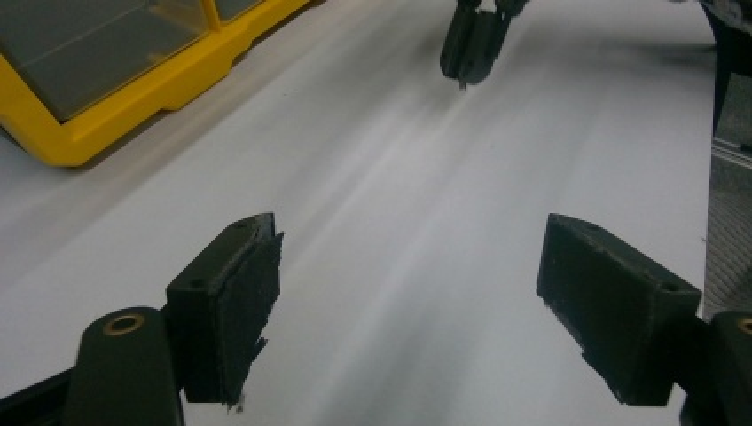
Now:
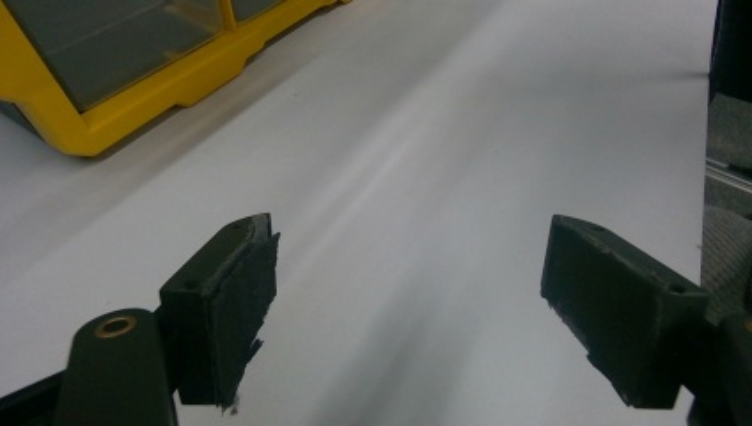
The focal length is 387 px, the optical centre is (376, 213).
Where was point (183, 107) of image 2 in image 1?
[170, 111]
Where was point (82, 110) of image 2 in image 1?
[63, 120]
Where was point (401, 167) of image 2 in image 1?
[394, 166]
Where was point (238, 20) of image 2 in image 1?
[223, 19]
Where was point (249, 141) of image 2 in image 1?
[237, 144]
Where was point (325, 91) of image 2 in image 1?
[315, 89]
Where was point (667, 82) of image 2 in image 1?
[672, 66]
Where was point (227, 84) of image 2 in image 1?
[215, 85]
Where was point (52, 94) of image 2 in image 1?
[30, 106]
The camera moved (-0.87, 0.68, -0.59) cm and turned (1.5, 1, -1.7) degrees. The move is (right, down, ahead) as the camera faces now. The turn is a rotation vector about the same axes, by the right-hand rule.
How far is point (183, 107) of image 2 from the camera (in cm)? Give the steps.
Same point in image 1: (170, 111)
Lens distortion: small
With the camera's turn undone = (170, 111) rotated by (-1.5, -1, 1.7) degrees = (166, 115)
Shift in x = 166 - 183 = -17 px
Pixels from centre = 166 - 376 = -210 px
Depth = (focal length * move right - pixels from centre * move ahead) / shift = (387 * (-0.87) - (-210) * (-0.59)) / (-17) = (-336.69 - 123.9) / (-17) = -460.59 / (-17) = 27.1 cm
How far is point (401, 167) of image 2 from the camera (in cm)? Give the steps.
Same point in image 1: (394, 166)
Lens distortion: small
With the camera's turn undone = (394, 166) rotated by (-1.5, -1, 1.7) degrees = (388, 177)
Shift in x = 388 - 401 = -13 px
Pixels from centre = 388 - 376 = 12 px
Depth = (focal length * move right - pixels from centre * move ahead) / shift = (387 * (-0.87) - 12 * (-0.59)) / (-13) = (-336.69 - (-7.08)) / (-13) = -329.61 / (-13) = 25.4 cm
